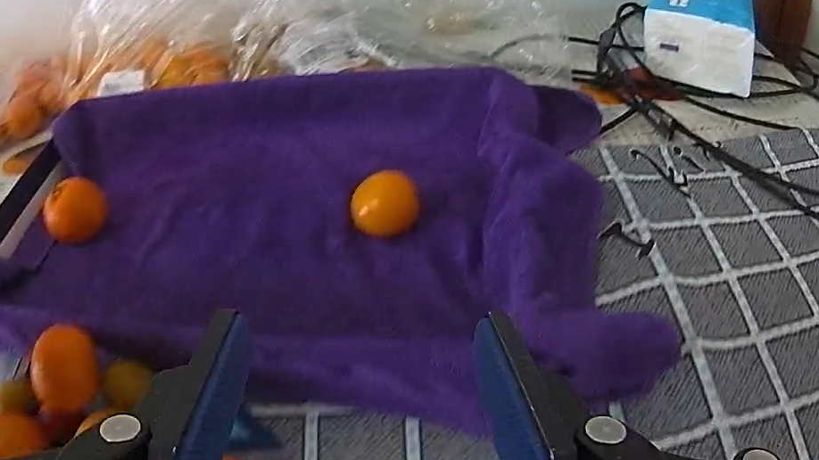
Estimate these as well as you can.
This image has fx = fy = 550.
### If the small fruit at x=384, y=203 is handed over to where the tissue pack sits, which way does it travel in the image, right or left?
right

### Compared with the small fruit at x=384, y=203, which side edge of the frame is the tissue pack closer to, left or right?
right

### Compared with the right side of the image, does the left side show less or more of the tangerine at x=77, y=209?
more

### With y pointing up, when moving the mouse from the small fruit at x=384, y=203 to the tissue pack, is the vertical offset negative or positive?
positive

